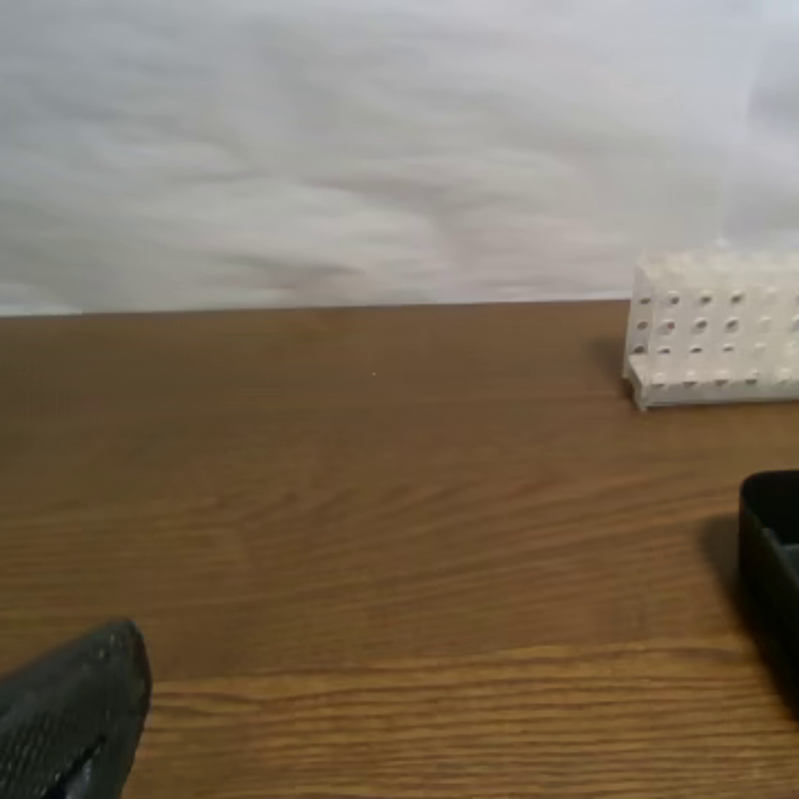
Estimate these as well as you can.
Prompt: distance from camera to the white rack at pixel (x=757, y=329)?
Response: It's roughly 18.2 in from the lens.

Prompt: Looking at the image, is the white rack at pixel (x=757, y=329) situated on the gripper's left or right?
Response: The answer is right.

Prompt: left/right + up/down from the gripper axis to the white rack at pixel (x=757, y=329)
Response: Move 6.3 in right and 3.5 in down.

